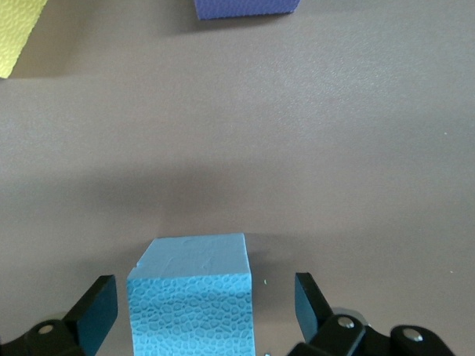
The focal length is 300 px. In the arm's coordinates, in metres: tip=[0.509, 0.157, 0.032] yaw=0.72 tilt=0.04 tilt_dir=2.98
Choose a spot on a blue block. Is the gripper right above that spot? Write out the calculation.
Blue block: at (190, 297)
Where the gripper would land: (206, 279)
Gap right in the image ~ -0.005 m
Gap up in the image ~ 0.003 m
Image right, in the arm's axes = (cos(yaw), sin(yaw)) = (cos(0.72), sin(0.72)) = (0.752, 0.659)
Image up, in the arm's axes = (-sin(yaw), cos(yaw)) = (-0.659, 0.752)
Move = gap right * image right + gap up * image up = -0.005 * (0.752, 0.659) + 0.003 * (-0.659, 0.752) = (-0.006, -0.001) m
New position = tip + move = (0.509, 0.157) + (-0.006, -0.001) = (0.503, 0.156) m
Distance to move = sqrt((-0.006)**2 + (-0.001)**2) = 0.006 m
Lined up (within 0.02 m)? 0.006 < 0.02, so yes
